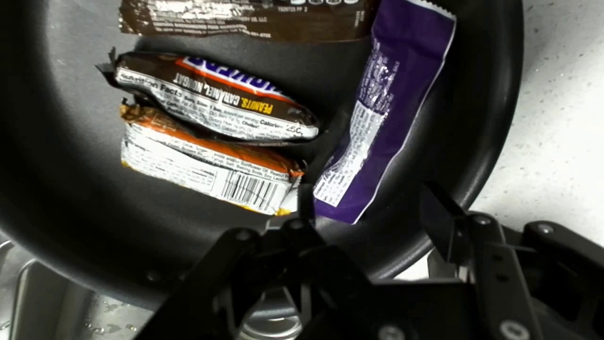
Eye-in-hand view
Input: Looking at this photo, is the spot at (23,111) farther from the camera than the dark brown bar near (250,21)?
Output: yes
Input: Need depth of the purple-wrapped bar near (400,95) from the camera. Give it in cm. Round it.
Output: 18 centimeters
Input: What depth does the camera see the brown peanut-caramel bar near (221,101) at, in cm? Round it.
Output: 20 centimeters
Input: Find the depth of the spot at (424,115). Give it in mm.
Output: 213 millimeters
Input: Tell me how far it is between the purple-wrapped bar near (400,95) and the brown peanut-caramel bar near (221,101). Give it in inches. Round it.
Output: 4 inches
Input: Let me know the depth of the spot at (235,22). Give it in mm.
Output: 165 millimeters
